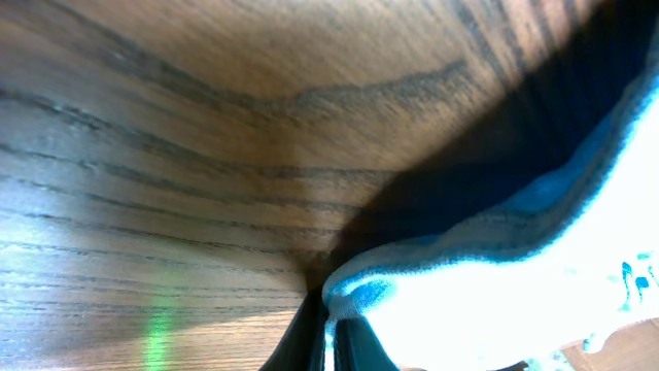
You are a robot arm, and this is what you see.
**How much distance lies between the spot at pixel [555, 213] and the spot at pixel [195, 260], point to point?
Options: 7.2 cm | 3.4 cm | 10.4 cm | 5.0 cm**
7.2 cm

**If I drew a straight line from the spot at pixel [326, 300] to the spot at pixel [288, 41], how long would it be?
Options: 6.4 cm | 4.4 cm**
6.4 cm

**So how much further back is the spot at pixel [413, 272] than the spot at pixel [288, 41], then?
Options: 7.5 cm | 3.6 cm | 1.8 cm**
3.6 cm

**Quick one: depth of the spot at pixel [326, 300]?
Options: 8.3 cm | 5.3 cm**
8.3 cm

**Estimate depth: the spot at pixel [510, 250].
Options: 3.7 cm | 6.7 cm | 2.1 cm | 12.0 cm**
6.7 cm

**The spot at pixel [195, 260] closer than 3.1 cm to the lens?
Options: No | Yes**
No

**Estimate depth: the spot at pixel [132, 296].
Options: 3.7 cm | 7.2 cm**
7.2 cm

